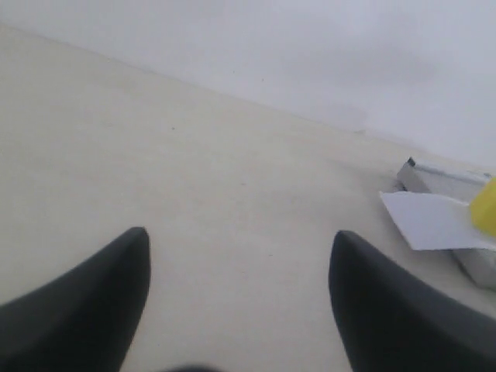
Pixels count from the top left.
do i go right to grab the paper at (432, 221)? Reply YES or NO.
YES.
How far does the arm still need to advance before the fingertips are even with the paper in mm?
322 millimetres.
